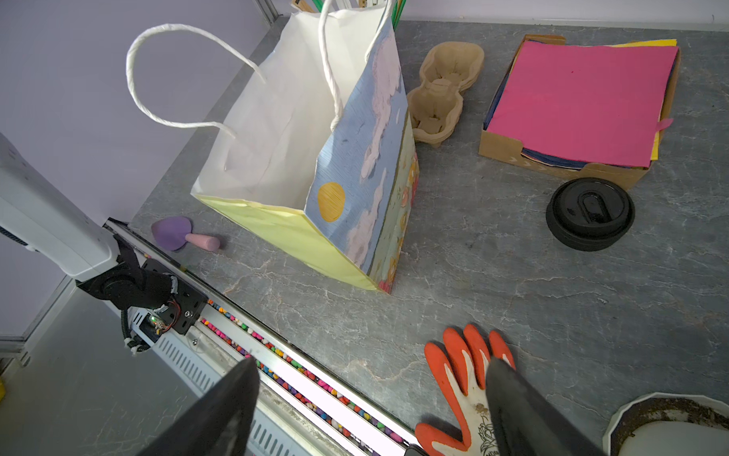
Q1. Okay, the white bowl at pixel (x=680, y=429) versus the purple mushroom toy at pixel (x=174, y=232): which one's closer to the camera?
A1. The white bowl.

Q2. what is distance of the orange glove at pixel (x=465, y=388) to the camera
Answer in inches.
A2. 13.0 inches.

Q3. How far does the camera sit from the spot at pixel (x=630, y=66), in inches?
A3. 14.8 inches.

Q4. How far into the scene is the spot at pixel (x=101, y=275), counting from the camera, in inches?
A4. 15.9 inches.

